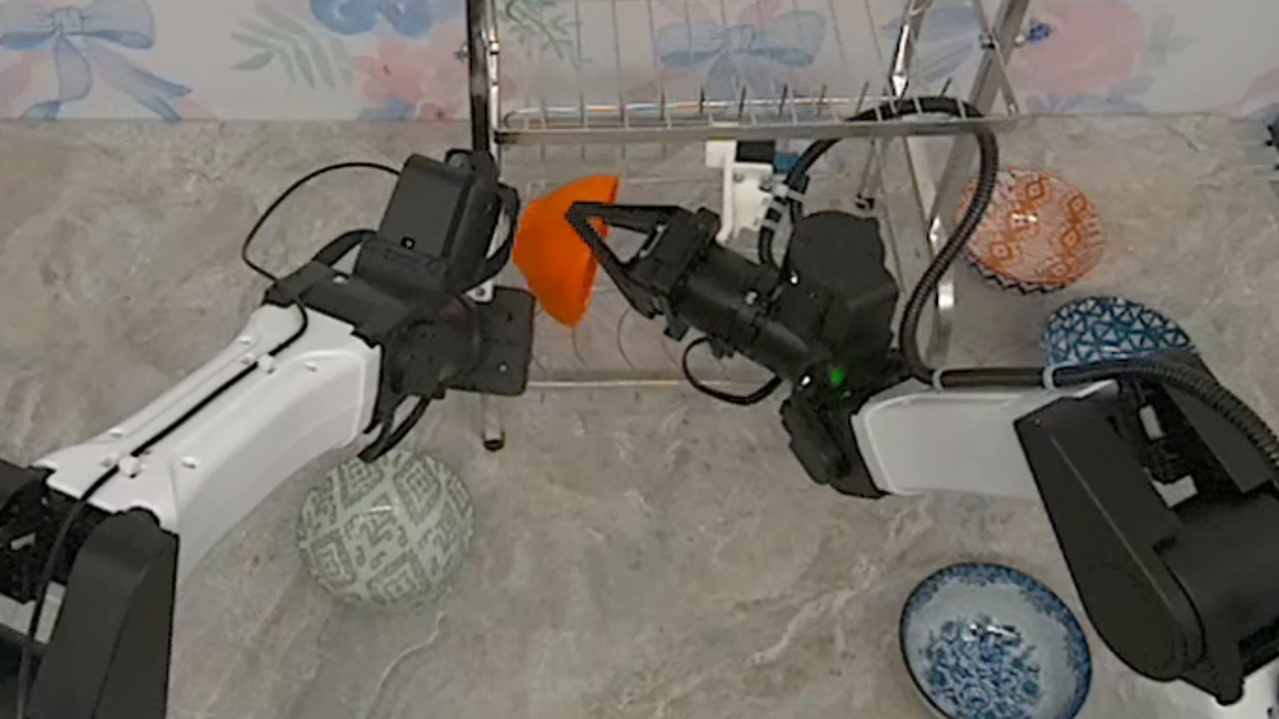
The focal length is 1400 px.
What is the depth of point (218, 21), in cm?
118.1
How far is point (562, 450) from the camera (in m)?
1.025
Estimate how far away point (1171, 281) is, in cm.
112.3
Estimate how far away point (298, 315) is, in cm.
65.3
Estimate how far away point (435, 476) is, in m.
0.959
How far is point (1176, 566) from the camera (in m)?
0.587
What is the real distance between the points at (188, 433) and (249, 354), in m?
0.064
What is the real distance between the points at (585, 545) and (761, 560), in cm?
12.3
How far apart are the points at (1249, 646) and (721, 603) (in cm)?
39.1
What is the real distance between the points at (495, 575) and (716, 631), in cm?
15.5
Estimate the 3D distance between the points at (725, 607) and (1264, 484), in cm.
40.9
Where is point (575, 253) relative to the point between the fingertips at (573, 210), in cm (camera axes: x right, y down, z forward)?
0.1, 2.9, -1.2
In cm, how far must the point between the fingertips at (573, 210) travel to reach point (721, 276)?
12.0
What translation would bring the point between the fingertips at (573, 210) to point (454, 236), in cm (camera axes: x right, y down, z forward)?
-6.7, 2.3, -20.4
